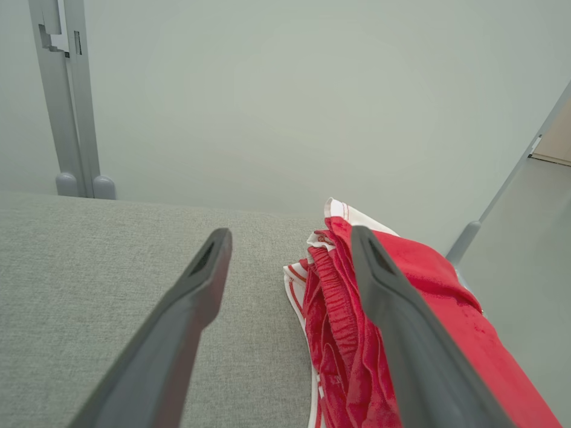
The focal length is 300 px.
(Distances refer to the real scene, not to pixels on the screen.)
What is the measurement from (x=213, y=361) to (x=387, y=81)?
1.904ft

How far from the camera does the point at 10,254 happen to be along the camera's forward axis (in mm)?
237

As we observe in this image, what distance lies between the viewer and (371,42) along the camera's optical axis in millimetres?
541

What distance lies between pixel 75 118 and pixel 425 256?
0.616m

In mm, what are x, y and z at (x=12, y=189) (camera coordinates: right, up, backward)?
(-554, 50, -579)

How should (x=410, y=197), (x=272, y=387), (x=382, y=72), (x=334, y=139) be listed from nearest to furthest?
(x=272, y=387), (x=382, y=72), (x=334, y=139), (x=410, y=197)

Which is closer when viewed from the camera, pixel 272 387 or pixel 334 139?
pixel 272 387

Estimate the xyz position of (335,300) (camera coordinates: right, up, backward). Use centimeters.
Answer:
(3.2, -5.6, -19.4)

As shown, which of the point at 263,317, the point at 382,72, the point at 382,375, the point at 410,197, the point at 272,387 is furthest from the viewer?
the point at 410,197

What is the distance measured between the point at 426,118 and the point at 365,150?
0.471ft

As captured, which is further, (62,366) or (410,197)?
(410,197)

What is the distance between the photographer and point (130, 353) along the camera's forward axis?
62 millimetres

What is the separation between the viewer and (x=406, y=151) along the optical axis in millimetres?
681

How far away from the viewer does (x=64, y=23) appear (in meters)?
0.451

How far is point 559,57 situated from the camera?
1.996ft

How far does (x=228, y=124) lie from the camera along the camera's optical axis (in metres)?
0.582

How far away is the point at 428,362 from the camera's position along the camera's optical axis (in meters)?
0.062

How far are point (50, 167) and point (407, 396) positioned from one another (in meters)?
0.722

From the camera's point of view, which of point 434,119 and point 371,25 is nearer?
point 371,25

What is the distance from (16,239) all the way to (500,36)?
816 mm

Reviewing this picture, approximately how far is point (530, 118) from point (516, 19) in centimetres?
23.3

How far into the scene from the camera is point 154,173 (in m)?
0.617

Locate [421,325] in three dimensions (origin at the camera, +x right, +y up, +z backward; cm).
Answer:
(3.2, -2.6, -7.0)
